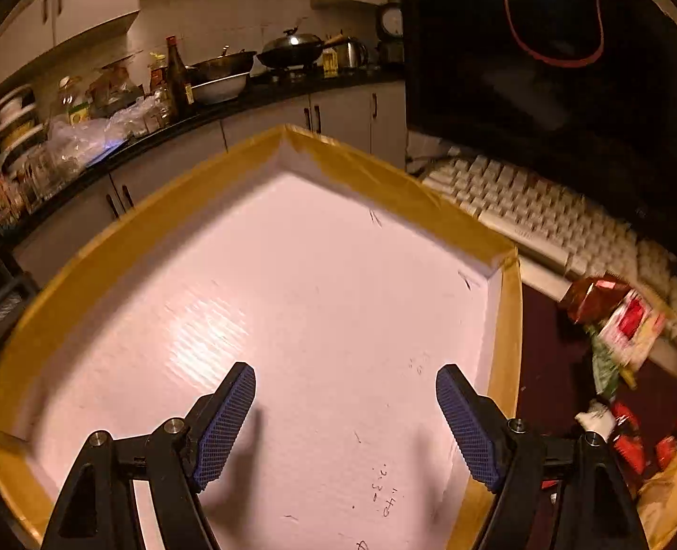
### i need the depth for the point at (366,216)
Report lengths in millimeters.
218 millimeters

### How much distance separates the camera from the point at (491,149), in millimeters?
291 millimeters

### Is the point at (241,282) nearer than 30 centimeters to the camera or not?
yes

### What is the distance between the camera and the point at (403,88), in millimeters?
1253 millimeters

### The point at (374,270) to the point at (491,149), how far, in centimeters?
24.3 centimeters

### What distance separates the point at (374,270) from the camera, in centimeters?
18.4 centimeters

